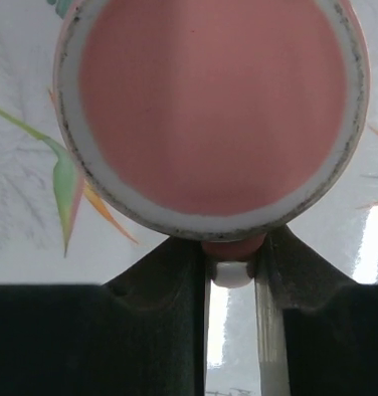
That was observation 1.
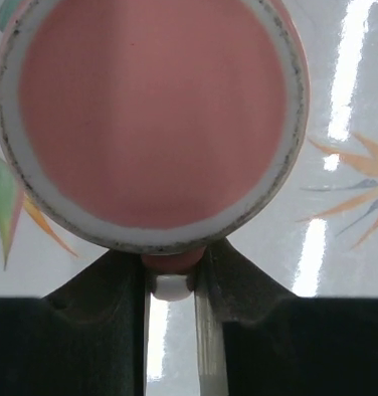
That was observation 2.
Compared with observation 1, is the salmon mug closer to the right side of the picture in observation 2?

No

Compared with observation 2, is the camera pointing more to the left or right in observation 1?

Left

